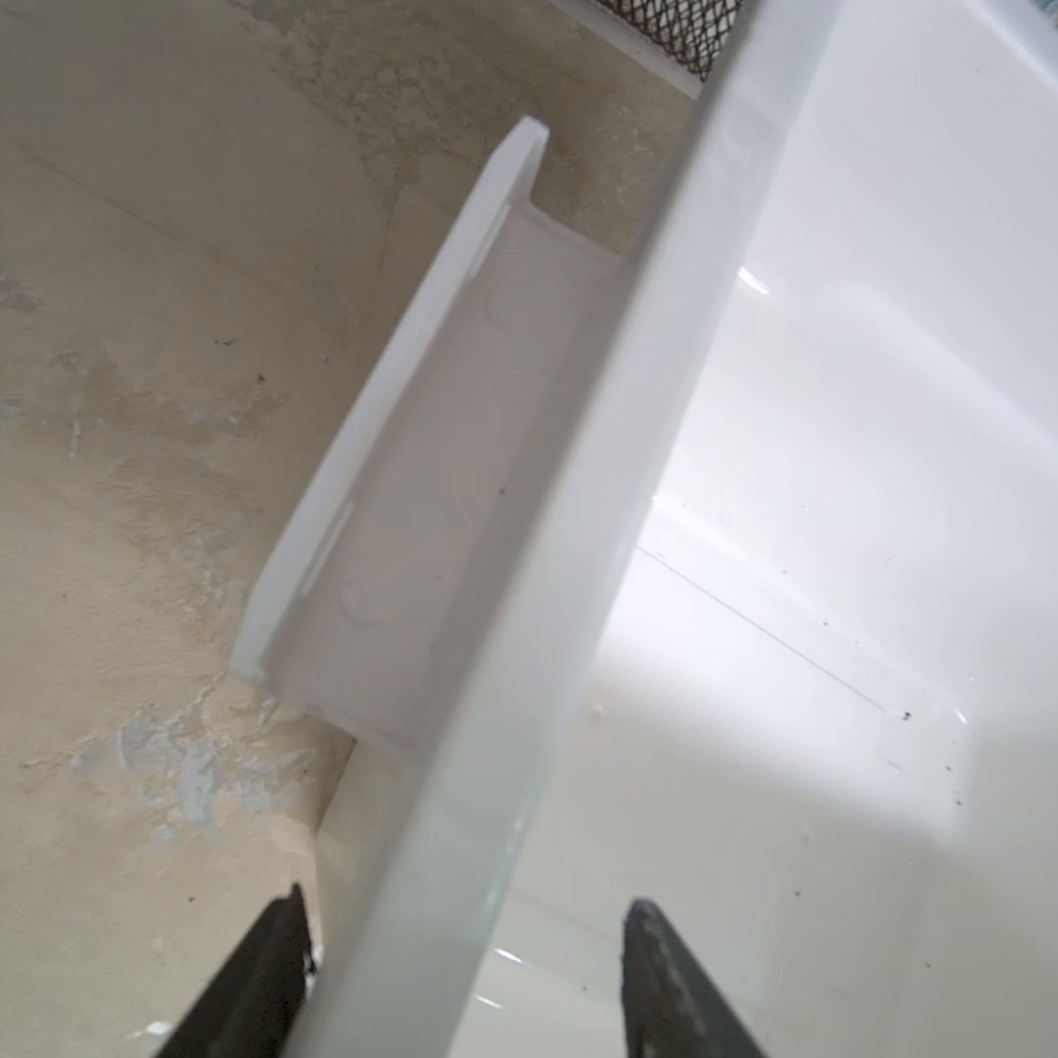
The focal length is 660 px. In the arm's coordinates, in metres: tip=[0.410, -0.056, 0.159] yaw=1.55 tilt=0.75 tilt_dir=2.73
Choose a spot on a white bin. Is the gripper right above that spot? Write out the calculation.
White bin: pixel (885, 533)
Where the gripper would land: (321, 813)
Offset right in the image ≈ 0.197 m
Offset up in the image ≈ 0.091 m
Image right, in the arm's axes = (cos(yaw), sin(yaw)) = (cos(1.55), sin(1.55)) = (0.021, 1.000)
Image up, in the arm's axes = (-sin(yaw), cos(yaw)) = (-1.000, 0.021)
Move = offset right × image right + offset up × image up = 0.197 × (0.021, 1.000) + 0.091 × (-1.000, 0.021) = (-0.087, 0.199) m
Target = tip + move = (0.410, -0.056) + (-0.087, 0.199) = (0.323, 0.143) m
Distance to move = √((-0.087)² + 0.199²) = 0.217 m
Lined up (within 0.02 m)? 0.217 ≥ 0.02, so no
